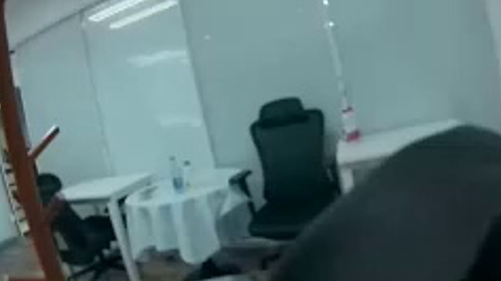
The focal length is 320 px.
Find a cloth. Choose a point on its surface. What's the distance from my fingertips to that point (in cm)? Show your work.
Where the fingertips would meet: at (270, 273), depth: about 11.0 cm
Cloth: at (195, 220), depth: about 177.9 cm
Ahead = object depth - fingertip depth = 177.9 - 11.0 = 166.9 cm
Right of the fingertips: about -31.4 cm
Down from the fingertips: about 48.8 cm
Straight-line distance = sqrt(ahead^2 + right^2 + down^2) = sqrt(166.9^2 + (-31.4)^2 + 48.8^2) = 176.7 cm
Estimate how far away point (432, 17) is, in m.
2.06
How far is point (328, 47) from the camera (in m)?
2.30
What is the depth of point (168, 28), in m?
2.65
